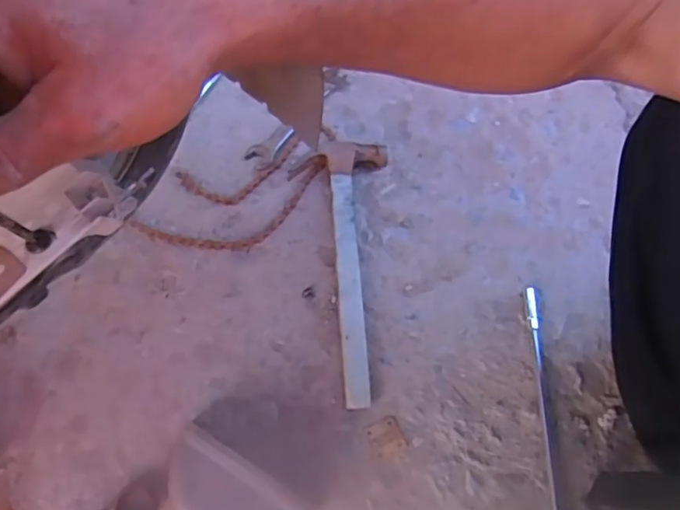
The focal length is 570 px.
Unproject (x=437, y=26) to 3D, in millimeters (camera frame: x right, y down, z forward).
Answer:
(47, -111, 274)

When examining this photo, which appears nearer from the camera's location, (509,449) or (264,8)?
(264,8)

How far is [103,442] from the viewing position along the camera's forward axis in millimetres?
614

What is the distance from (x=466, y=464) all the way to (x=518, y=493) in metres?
0.06

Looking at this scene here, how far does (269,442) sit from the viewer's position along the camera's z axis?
23.68 inches

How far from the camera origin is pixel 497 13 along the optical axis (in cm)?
27.9

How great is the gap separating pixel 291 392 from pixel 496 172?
393 millimetres

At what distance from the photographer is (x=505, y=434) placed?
620 mm

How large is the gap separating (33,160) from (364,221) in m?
0.54

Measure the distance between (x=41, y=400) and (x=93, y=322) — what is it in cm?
9.7

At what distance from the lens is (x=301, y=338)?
2.169ft

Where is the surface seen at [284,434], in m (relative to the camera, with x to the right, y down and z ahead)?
(-0.059, 0.191, 0.606)

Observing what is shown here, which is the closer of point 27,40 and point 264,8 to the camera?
point 27,40

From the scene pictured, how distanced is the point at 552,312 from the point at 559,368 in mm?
69

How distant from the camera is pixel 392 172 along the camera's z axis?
750 millimetres

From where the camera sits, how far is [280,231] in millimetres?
704

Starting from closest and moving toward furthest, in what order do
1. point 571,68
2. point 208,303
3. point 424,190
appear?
point 571,68, point 208,303, point 424,190

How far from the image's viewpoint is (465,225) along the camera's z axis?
0.72 m

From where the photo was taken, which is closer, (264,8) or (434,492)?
(264,8)

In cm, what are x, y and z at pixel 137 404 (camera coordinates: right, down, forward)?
(-22.0, 16.3, 62.7)

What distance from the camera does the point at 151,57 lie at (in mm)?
209

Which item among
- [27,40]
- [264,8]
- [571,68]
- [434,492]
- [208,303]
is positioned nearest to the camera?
[27,40]

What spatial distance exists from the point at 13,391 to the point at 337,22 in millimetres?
577
